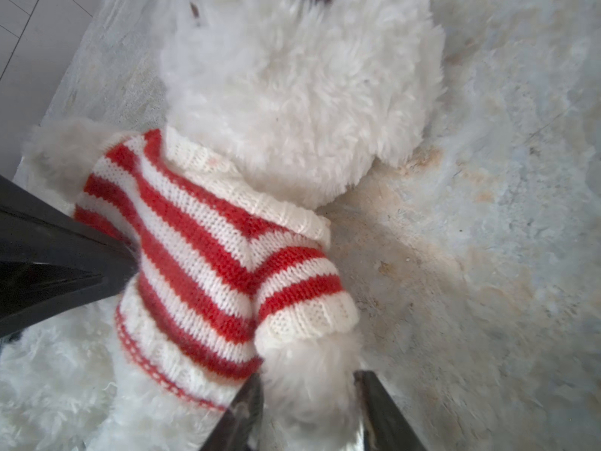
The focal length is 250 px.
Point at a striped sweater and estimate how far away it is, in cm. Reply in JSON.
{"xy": [236, 288], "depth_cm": 9.3}
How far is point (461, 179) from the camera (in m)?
0.134
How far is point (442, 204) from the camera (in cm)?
13.5
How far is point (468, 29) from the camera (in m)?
0.146
